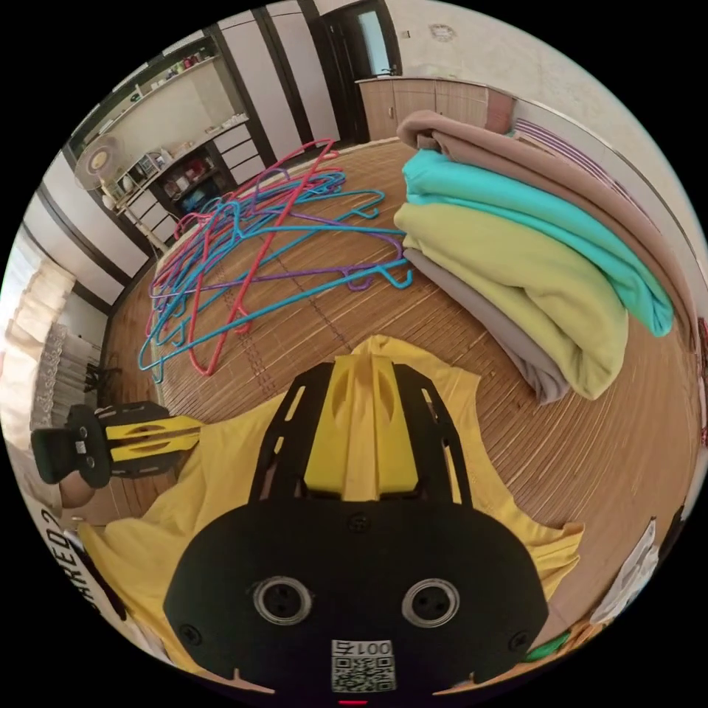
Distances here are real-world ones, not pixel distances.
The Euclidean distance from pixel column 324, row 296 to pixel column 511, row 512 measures 291 mm.
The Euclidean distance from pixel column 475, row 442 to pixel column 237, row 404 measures 235 mm.
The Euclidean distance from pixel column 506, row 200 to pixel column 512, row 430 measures 192 mm.
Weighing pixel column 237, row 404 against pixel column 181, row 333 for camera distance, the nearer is pixel column 237, row 404.
